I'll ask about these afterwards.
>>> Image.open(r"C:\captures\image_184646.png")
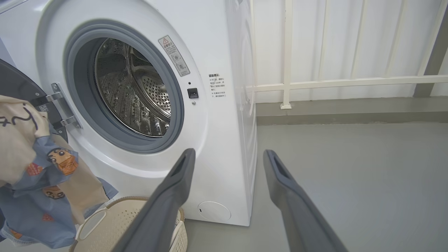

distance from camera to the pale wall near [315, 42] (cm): 97.1
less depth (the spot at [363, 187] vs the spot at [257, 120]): spot at [363, 187]
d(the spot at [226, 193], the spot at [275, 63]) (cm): 87.4
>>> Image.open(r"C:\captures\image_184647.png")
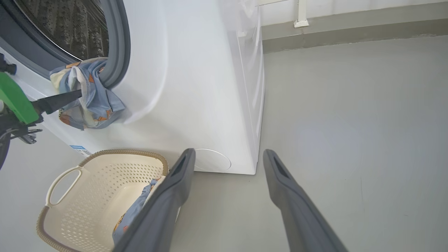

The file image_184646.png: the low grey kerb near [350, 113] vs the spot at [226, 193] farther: low grey kerb near [350, 113]
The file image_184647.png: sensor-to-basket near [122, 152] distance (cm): 44.3
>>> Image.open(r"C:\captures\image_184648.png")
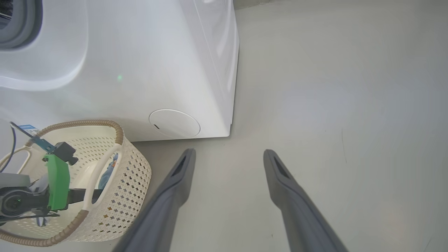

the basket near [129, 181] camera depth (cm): 31.7
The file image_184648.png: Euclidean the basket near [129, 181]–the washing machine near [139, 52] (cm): 23.2
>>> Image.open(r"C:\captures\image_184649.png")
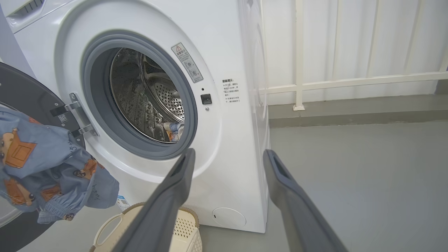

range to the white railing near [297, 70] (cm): 102.0
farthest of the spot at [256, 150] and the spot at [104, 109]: spot at [104, 109]
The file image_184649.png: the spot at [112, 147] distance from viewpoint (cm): 54.6
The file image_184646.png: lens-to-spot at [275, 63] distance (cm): 105.8
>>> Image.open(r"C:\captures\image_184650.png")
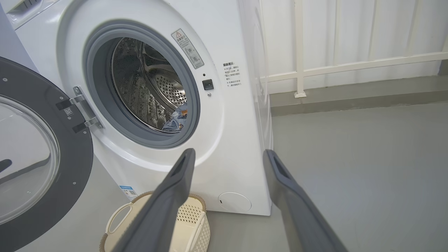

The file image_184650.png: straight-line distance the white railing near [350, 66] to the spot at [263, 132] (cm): 89.0
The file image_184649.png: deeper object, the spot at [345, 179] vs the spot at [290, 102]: spot at [290, 102]
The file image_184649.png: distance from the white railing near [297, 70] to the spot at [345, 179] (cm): 65.4
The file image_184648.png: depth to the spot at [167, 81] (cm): 26.4
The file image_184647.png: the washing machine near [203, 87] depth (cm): 25.9
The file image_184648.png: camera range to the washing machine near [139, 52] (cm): 22.7
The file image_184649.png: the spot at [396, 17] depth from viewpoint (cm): 80.8
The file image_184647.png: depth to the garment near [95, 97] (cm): 31.1
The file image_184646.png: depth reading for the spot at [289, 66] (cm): 103.4
